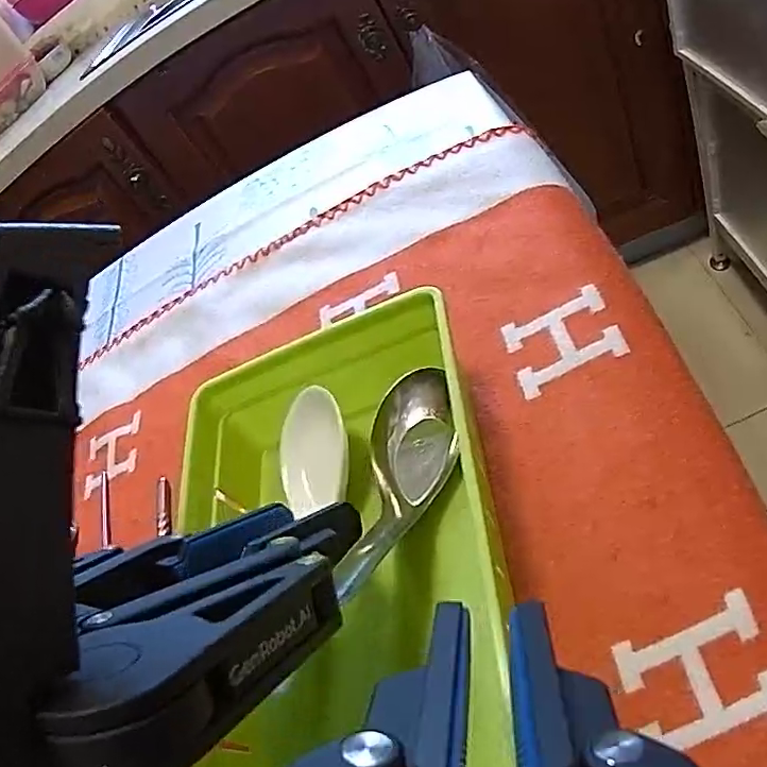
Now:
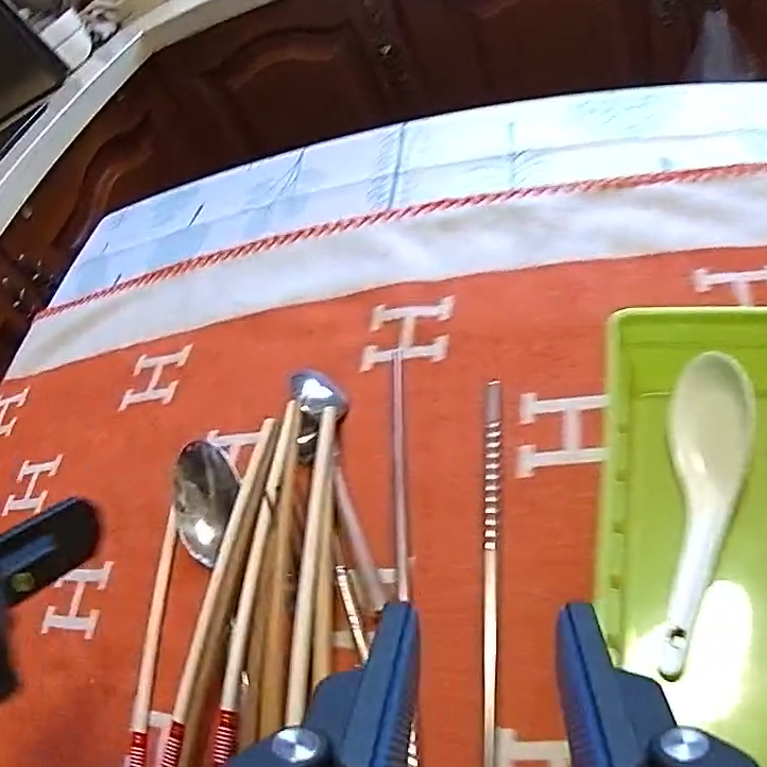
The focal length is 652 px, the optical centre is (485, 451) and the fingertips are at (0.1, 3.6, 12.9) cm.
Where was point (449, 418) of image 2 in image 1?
[138, 520]
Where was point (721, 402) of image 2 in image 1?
[321, 433]
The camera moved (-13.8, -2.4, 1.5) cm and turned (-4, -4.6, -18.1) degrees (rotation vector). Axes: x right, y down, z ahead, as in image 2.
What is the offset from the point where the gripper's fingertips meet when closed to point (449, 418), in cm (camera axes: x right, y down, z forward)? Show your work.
In image 1: (138, 520)
Lens distortion: too large to triangulate
Estimated depth ≈ 30.2 cm
Right of the camera = (x - centre x) · depth / focal length = (449 - 485) · 30.2 / 652 = -1.7 cm
Down from the camera = (y - centre y) · depth / focal length = (418 - 451) · 30.2 / 652 = -1.5 cm
From the fingertips = (right, down, depth) - fingertips = (-1.7, -1.5, 30.2) - (0.1, 3.6, 12.9) = (-1.8, -5.1, 17.3) cm
Between the fingers? no
